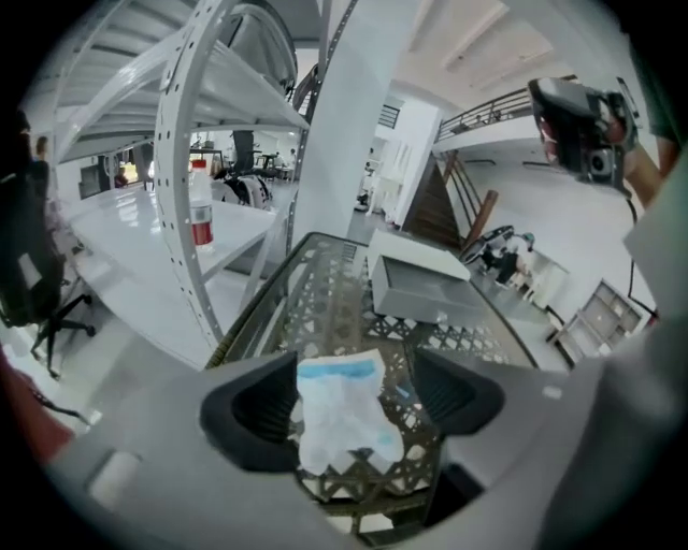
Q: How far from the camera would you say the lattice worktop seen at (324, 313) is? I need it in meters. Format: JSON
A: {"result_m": 0.27}
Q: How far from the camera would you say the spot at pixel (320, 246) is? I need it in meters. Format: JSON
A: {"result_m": 0.44}
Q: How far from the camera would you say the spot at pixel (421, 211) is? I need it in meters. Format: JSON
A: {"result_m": 3.09}
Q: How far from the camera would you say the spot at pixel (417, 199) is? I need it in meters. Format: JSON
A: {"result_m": 2.50}
